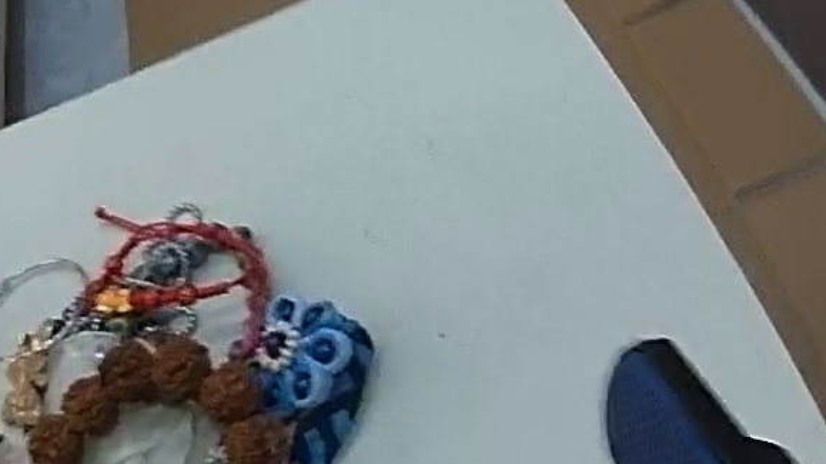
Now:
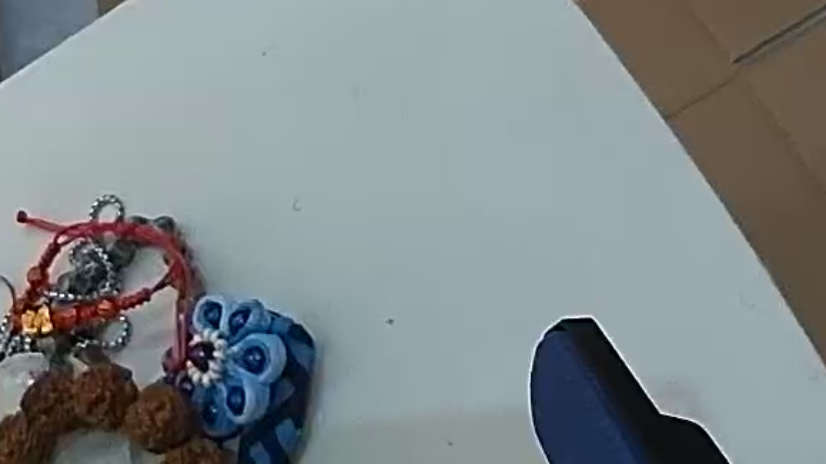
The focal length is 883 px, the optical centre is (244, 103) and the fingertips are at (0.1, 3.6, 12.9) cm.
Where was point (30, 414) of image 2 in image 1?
[107, 377]
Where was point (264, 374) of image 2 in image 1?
[331, 364]
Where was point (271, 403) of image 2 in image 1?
[333, 392]
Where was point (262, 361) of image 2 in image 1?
[331, 352]
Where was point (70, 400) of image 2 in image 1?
[149, 367]
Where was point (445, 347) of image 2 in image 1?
[498, 367]
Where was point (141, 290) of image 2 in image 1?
[218, 285]
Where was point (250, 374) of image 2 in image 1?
[318, 363]
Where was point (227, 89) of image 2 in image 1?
[309, 127]
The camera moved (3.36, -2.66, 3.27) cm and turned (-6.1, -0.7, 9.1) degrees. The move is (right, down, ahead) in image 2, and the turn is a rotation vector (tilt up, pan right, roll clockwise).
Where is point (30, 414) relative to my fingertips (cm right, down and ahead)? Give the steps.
Same point in image 1: (107, 377)
Lens distortion: too large to triangulate
Depth by eye ≈ 23.5 cm
Right of the camera ≈ -6.1 cm
Down from the camera ≈ 8.8 cm
Offset = (right, down, depth) − fingertips = (-6.1, 8.8, 23.5) − (0.1, 3.6, 12.9) = (-6.2, 5.2, 10.6) cm
Would closing now pinch that exact spot? no
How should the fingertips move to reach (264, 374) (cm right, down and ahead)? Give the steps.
Same point in image 1: (331, 364)
Lens distortion: small
Corrected for the turn = (331, 364) rotated by (6.1, 0.7, -9.1) degrees = (372, 248)
Disparity in y = 248 − 374 = -126 px
Pixels from centre = 248 − 103 = 145 px
Depth = (focal length × move down − pixels from centre × move ahead) ÷ disparity = (883 × (-2.66) − 145 × 3.27) ÷ (-126) = (-2348.78 − 474.15) ÷ (-126) = -2822.93 ÷ (-126) = 22.4 cm
Right of the camera ≈ 0.5 cm
Down from the camera ≈ 7.1 cm
Offset = (right, down, depth) − fingertips = (0.5, 7.1, 22.4) − (0.1, 3.6, 12.9) = (0.4, 3.5, 9.5) cm
Would closing now pinch that exact spot? no
